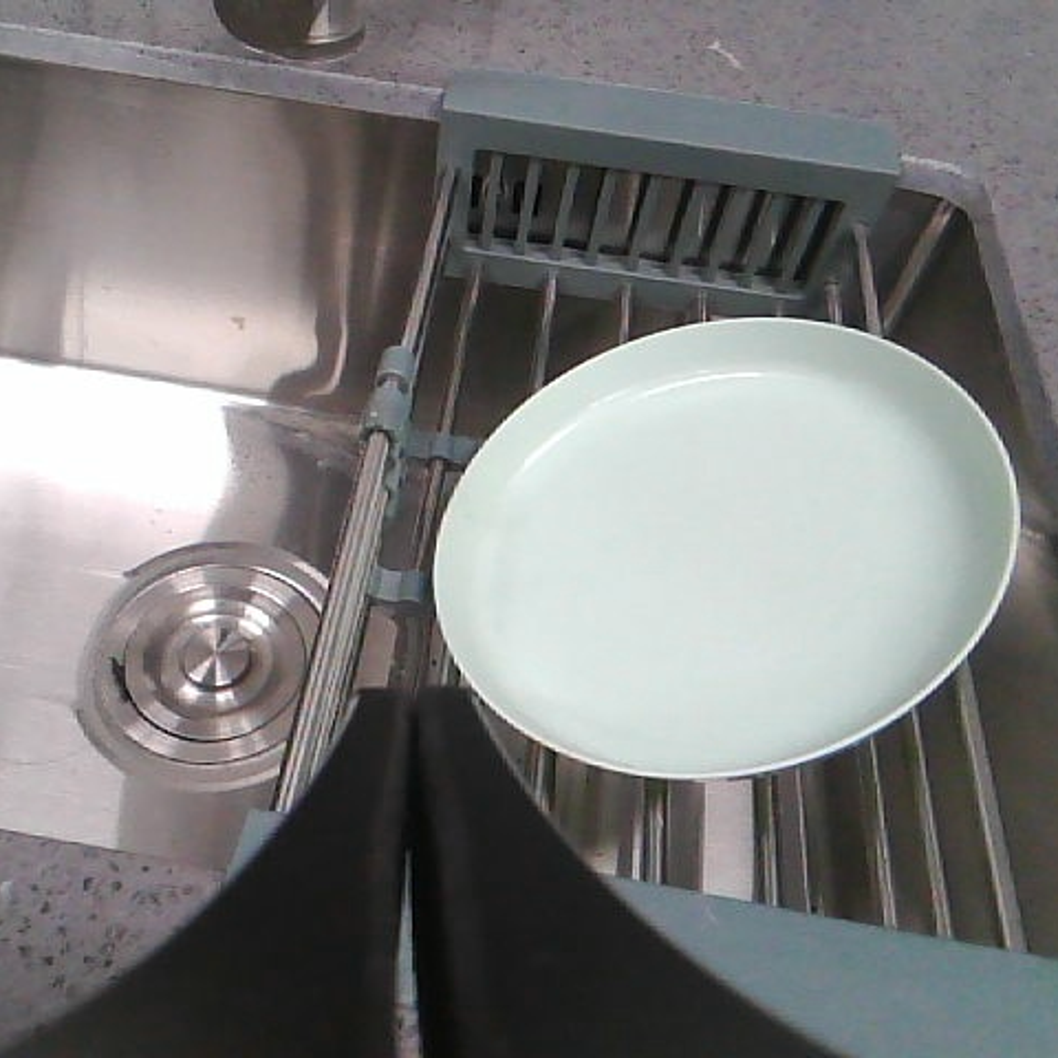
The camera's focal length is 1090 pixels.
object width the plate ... 0.181 meters
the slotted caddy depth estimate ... 0.469 meters
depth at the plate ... 0.373 meters
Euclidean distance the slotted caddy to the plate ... 0.204 meters
